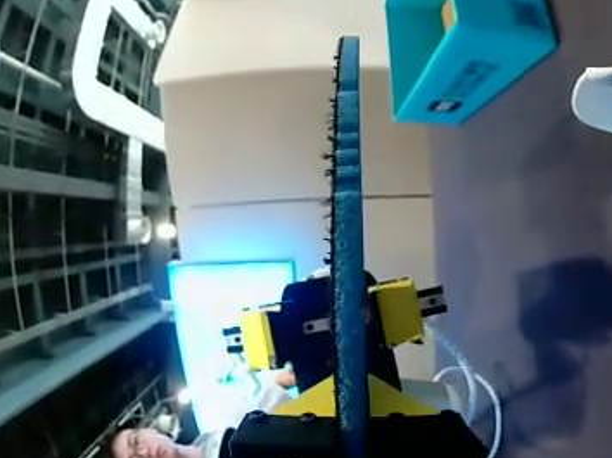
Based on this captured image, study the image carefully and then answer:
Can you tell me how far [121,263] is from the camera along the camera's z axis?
274.39 inches

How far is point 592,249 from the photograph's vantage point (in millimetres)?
308

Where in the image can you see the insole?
(346, 216)

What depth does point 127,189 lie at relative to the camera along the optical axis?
21.508 feet

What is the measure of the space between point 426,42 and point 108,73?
647.1cm

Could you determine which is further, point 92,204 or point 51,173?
point 92,204

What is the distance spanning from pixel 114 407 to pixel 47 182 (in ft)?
14.353

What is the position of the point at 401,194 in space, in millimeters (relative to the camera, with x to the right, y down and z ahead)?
(518, -191, 1930)

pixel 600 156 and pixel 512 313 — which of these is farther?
pixel 512 313

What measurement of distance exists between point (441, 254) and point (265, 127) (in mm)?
1218

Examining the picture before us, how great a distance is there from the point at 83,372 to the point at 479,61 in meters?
6.959

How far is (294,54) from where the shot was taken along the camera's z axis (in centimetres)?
162.2

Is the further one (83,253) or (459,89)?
(83,253)

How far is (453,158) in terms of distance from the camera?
0.731 metres

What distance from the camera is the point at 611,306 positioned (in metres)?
0.271

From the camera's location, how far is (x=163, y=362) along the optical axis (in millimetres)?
7405

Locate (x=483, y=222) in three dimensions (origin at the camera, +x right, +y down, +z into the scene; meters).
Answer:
(0.320, -0.015, 0.606)

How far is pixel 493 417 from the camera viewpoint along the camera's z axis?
1.738ft
